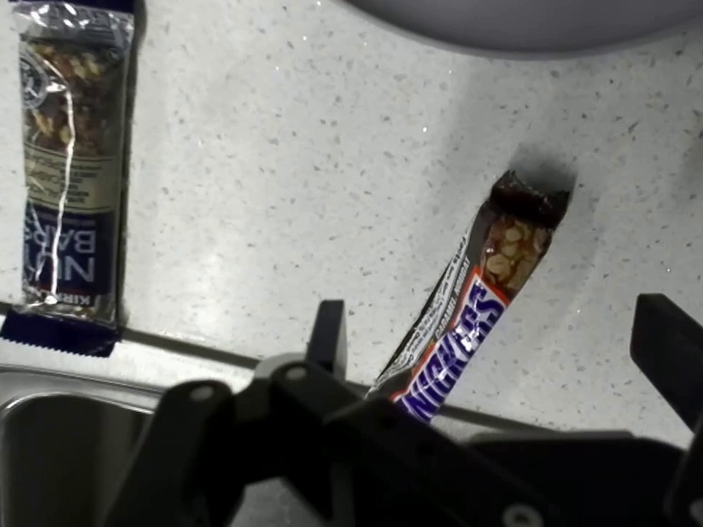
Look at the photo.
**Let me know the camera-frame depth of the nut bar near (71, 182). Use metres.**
Approx. 0.215 metres.

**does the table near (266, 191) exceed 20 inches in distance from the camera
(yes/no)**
No.

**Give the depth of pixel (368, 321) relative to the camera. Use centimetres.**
Approx. 24.7 centimetres.

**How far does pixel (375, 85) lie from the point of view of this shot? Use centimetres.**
Approx. 20.4 centimetres.

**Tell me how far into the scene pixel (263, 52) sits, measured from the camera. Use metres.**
Approx. 0.204 metres.

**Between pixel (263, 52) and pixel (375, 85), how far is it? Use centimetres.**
Approx. 4.4 centimetres.

